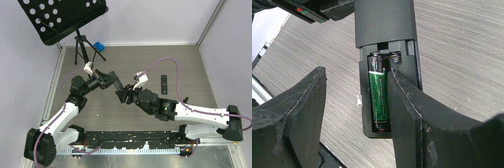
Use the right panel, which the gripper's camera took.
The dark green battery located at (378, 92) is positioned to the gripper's right.
